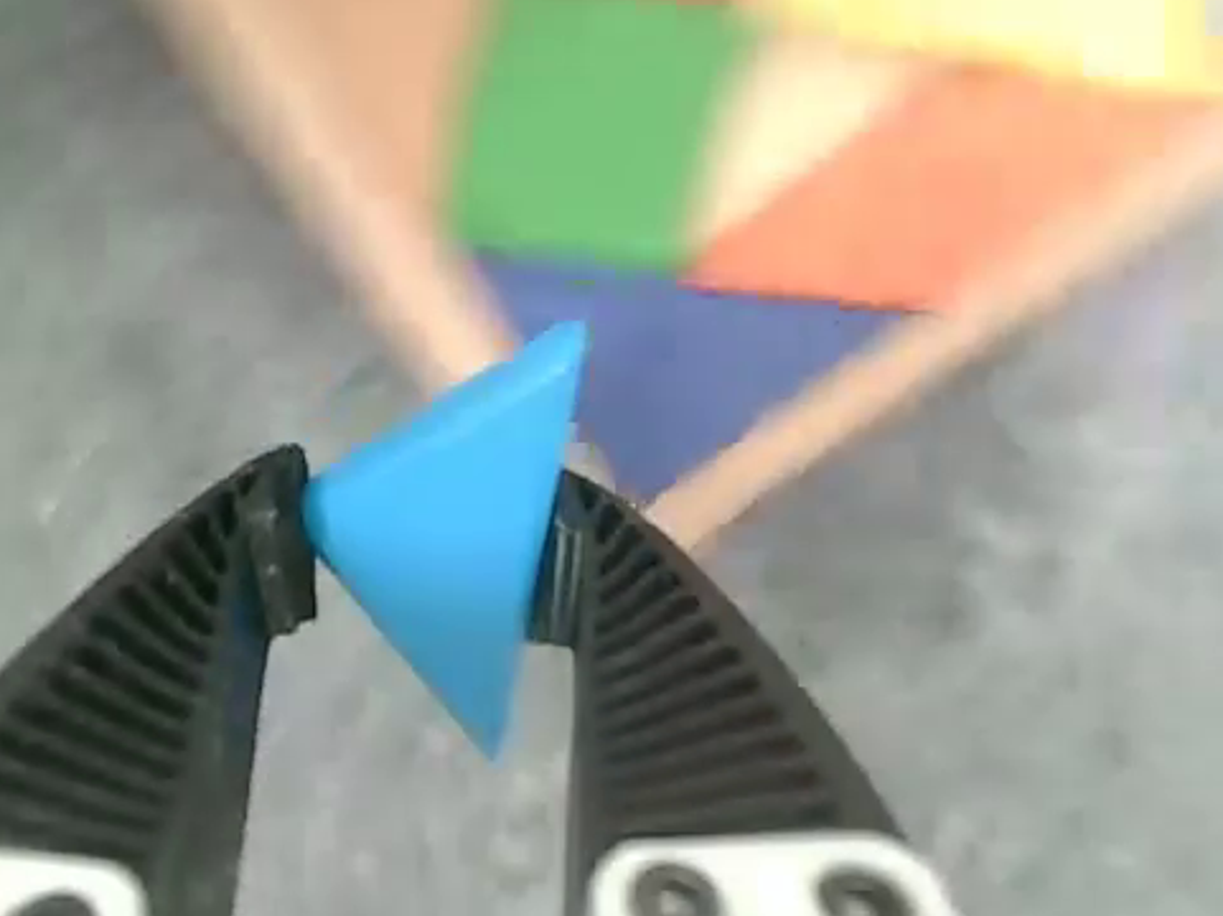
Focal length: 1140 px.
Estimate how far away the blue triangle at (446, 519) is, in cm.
11.8
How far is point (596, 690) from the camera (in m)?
0.095
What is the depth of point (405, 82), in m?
0.151
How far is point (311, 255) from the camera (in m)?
0.159
